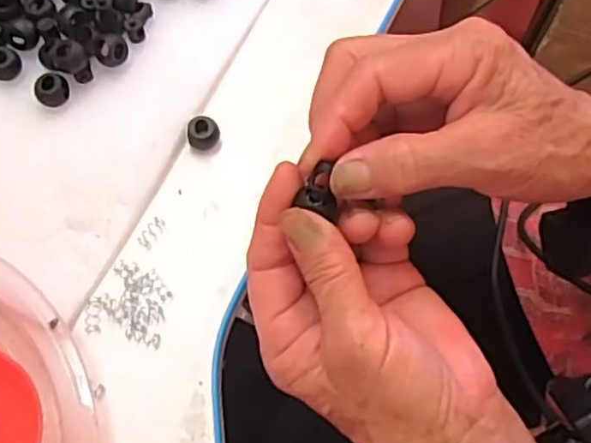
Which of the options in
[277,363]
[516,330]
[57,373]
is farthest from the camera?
[516,330]

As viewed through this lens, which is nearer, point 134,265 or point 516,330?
point 134,265

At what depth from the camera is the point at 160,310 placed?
32.6 centimetres

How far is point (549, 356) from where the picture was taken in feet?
1.340

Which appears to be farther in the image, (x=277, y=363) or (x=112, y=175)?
(x=112, y=175)

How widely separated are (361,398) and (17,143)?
226 mm

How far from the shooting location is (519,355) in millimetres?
417

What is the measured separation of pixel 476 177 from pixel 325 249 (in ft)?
0.211

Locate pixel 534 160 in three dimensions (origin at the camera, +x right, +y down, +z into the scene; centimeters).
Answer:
(9.1, -2.3, 25.5)

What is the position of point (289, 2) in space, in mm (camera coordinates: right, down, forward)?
(-4, -131, 401)

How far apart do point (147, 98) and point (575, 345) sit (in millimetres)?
292

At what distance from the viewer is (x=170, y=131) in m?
0.360

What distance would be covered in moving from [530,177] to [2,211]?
25.2 centimetres

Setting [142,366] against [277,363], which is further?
[142,366]

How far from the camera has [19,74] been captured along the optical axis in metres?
0.367

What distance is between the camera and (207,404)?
1.019 feet

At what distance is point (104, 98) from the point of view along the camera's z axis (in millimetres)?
363

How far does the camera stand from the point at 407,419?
24.7 centimetres

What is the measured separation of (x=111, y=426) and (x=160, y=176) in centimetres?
12.7

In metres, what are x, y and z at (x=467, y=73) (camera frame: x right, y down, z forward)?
(0.066, -0.057, 0.257)

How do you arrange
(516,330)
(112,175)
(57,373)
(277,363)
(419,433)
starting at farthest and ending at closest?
(516,330) → (112,175) → (57,373) → (277,363) → (419,433)

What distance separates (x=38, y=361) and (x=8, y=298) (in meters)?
0.034

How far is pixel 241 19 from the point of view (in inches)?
15.43
